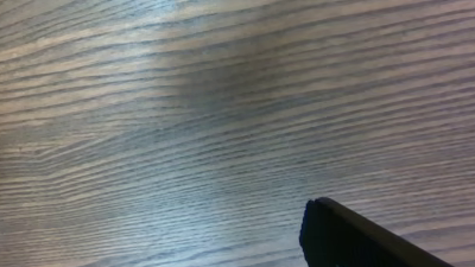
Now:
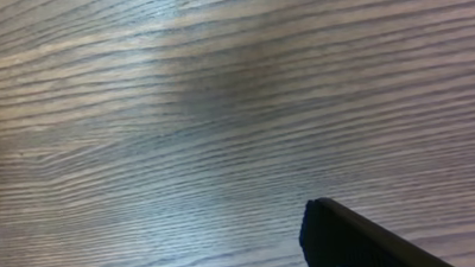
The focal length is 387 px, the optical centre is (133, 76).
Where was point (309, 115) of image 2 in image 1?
[308, 108]
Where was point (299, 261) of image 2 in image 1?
[299, 255]
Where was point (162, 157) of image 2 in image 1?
[161, 151]
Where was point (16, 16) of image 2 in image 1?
[13, 9]
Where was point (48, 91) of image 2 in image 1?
[46, 85]
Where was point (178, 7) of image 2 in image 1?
[177, 0]
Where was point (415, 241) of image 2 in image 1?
[413, 235]
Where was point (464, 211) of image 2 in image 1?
[464, 204]
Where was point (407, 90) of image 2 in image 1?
[407, 83]
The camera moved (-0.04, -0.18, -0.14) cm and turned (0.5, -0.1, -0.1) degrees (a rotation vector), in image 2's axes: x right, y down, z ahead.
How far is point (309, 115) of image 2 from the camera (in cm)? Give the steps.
Same point in image 1: (308, 108)
Lens distortion: small
Corrected for the turn = (308, 108) rotated by (-0.5, 0.1, 0.1) degrees = (309, 112)
Shift in y = 112 − 115 = -3 px, too small to triangulate
Depth ≈ 22.7 cm
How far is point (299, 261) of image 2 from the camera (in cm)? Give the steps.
Same point in image 1: (299, 255)
Lens distortion: small
Corrected for the turn = (299, 255) rotated by (-0.5, 0.1, 0.1) degrees = (300, 260)
Shift in x = 300 − 299 = 1 px, too small to triangulate
Depth ≈ 24.9 cm
